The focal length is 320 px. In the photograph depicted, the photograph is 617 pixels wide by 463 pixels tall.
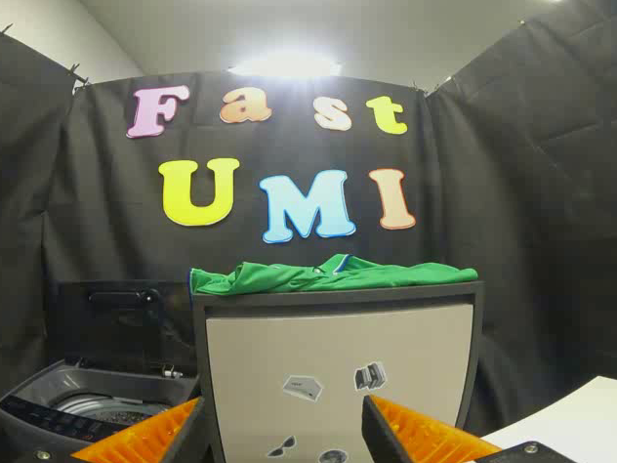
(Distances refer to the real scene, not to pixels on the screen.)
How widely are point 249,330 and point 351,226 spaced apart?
947mm

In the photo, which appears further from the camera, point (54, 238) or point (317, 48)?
point (317, 48)

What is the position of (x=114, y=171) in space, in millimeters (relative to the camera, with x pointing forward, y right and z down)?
(1111, -774, -305)

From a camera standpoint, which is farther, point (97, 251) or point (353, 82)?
point (353, 82)

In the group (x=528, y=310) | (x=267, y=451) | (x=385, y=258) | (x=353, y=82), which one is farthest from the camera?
(x=353, y=82)

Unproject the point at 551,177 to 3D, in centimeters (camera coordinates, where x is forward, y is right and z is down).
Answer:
(85.1, 82.8, -24.5)

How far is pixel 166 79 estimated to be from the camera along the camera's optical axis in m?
1.314

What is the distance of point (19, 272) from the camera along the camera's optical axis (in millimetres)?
750

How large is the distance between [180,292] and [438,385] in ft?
1.788

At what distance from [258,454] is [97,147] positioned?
1391 millimetres

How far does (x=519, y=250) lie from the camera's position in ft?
3.160

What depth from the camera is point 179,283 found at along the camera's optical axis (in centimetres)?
64.0

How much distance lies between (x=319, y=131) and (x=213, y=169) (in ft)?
1.656

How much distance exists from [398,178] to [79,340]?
134.5cm

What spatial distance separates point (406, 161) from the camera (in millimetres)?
1386

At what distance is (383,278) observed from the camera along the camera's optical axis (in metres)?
0.411

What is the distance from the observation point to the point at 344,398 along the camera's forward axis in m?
0.379

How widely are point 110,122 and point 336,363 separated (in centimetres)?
143.5

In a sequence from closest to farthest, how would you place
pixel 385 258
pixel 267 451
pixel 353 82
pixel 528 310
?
1. pixel 267 451
2. pixel 528 310
3. pixel 385 258
4. pixel 353 82

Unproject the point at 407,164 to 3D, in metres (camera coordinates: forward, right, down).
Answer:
(1.383, 0.448, -0.356)

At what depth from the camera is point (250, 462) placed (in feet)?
1.177

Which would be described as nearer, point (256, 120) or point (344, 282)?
point (344, 282)

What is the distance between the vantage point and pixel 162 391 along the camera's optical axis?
22.22 inches
